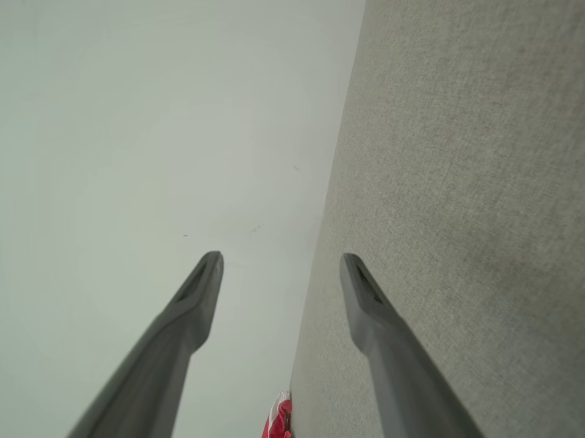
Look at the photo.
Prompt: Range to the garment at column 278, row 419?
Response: 50.6 centimeters

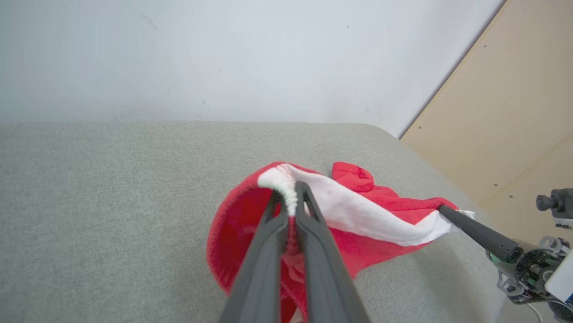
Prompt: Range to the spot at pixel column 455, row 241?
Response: 35.0 centimeters

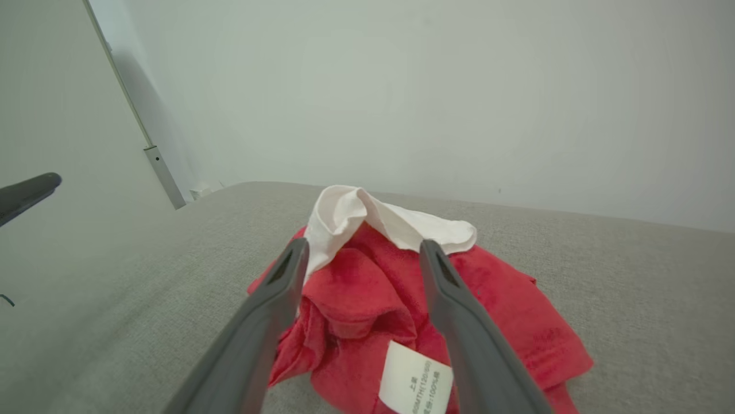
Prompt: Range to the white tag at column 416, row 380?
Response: 12.2 centimeters

